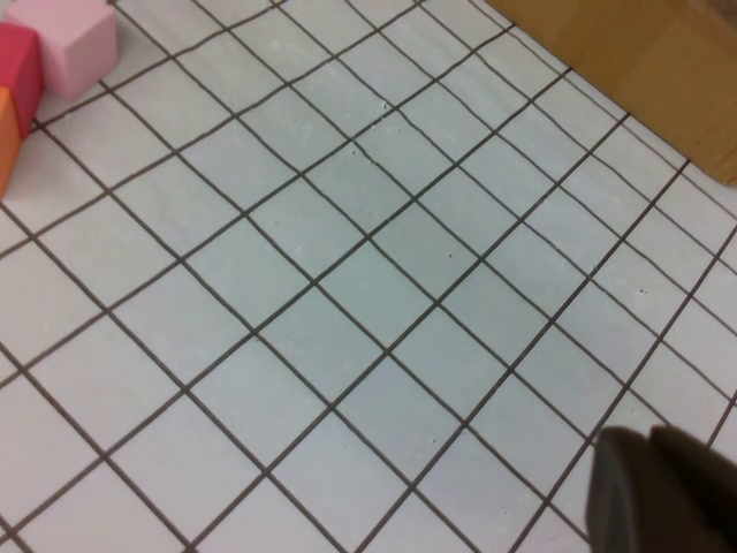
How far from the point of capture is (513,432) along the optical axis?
323 millimetres

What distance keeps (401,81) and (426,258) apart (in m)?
0.121

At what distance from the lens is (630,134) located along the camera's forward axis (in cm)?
44.5

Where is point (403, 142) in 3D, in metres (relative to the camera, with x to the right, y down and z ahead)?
(0.021, -0.084, 0.390)

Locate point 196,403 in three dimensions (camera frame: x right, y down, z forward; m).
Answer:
(-0.070, 0.046, 0.290)

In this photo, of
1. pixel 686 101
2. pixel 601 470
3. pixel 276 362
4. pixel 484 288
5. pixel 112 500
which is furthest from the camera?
pixel 686 101

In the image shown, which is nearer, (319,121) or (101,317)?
(101,317)

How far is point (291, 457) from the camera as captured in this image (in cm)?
29.0

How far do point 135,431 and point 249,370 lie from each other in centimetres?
5.2

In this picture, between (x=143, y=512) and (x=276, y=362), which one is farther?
(x=276, y=362)

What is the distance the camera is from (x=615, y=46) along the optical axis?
1.416ft

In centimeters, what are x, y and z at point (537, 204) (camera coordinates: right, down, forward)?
(9.7, -5.0, 39.5)

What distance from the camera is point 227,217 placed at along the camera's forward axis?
33.6 centimetres

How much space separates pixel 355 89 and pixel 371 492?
0.226 m

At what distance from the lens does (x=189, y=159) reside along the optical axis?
34.6cm

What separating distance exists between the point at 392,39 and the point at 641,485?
37.8 centimetres

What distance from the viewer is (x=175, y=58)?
37.4 cm

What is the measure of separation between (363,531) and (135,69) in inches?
10.02

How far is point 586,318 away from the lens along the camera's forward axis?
366 millimetres

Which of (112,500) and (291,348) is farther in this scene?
(291,348)

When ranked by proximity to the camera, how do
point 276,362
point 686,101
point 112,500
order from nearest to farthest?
point 112,500 < point 276,362 < point 686,101

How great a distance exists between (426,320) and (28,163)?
0.650ft

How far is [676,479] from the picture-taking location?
0.314 ft
